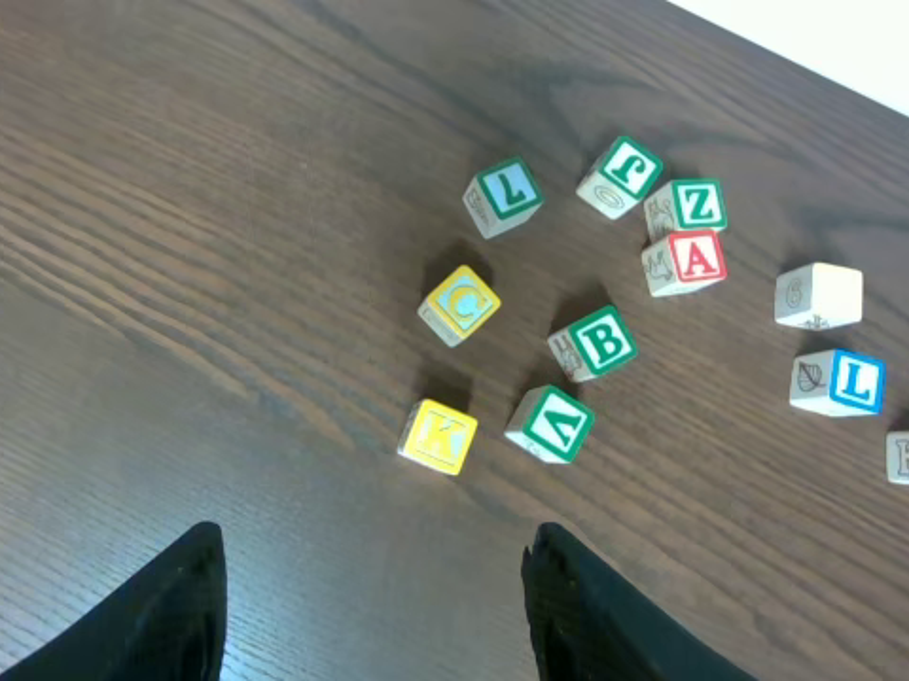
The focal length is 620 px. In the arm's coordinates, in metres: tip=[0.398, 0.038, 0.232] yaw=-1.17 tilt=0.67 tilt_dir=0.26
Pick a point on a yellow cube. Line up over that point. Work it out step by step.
Yellow cube: pixel (440, 428)
Where the gripper would land: (319, 493)
Gap right in the picture ≈ 0.059 m
Gap up in the picture ≈ 0.034 m
Picture right, in the arm's axes = (cos(yaw), sin(yaw)) = (cos(-1.17), sin(-1.17)) = (0.390, -0.921)
Picture up, in the arm's axes = (-sin(yaw), cos(yaw)) = (0.921, 0.390)
Move = gap right · picture right + gap up · picture up = 0.059 · (0.390, -0.921) + 0.034 · (0.921, 0.390) = (0.054, -0.041) m
Goal = tip + move = (0.398, 0.038) + (0.054, -0.041) = (0.452, -0.003) m
Distance to move = √(0.054² + (-0.041)²) = 0.068 m
Lined up before the move (within 0.02 m)? 0.068 ≥ 0.02, so no
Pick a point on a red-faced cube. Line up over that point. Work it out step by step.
Red-faced cube: pixel (684, 258)
Where the gripper would land: (319, 493)
Gap right in the picture ≈ 0.196 m
Gap up in the picture ≈ 0.130 m
Picture right, in the arm's axes = (cos(yaw), sin(yaw)) = (cos(-1.17), sin(-1.17)) = (0.390, -0.921)
Picture up, in the arm's axes = (-sin(yaw), cos(yaw)) = (0.921, 0.390)
Move = gap right · picture right + gap up · picture up = 0.196 · (0.390, -0.921) + 0.130 · (0.921, 0.390) = (0.196, -0.130) m
Goal = tip + move = (0.398, 0.038) + (0.196, -0.130) = (0.594, -0.092) m
Distance to move = √(0.196² + (-0.130)²) = 0.235 m
Lined up before the move (within 0.02 m)? 0.235 ≥ 0.02, so no
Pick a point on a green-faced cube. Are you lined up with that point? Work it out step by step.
Green-faced cube: pixel (504, 199)
Where the gripper would land: (319, 493)
Gap right in the picture ≈ 0.094 m
Gap up in the picture ≈ 0.158 m
Picture right, in the arm's axes = (cos(yaw), sin(yaw)) = (cos(-1.17), sin(-1.17)) = (0.390, -0.921)
Picture up, in the arm's axes = (-sin(yaw), cos(yaw)) = (0.921, 0.390)
Move = gap right · picture right + gap up · picture up = 0.094 · (0.390, -0.921) + 0.158 · (0.921, 0.390) = (0.182, -0.025) m
Goal = tip + move = (0.398, 0.038) + (0.182, -0.025) = (0.580, 0.013) m
Distance to move = √(0.182² + (-0.025)²) = 0.184 m
Lined up (within 0.02 m)? 0.184 ≥ 0.02, so no
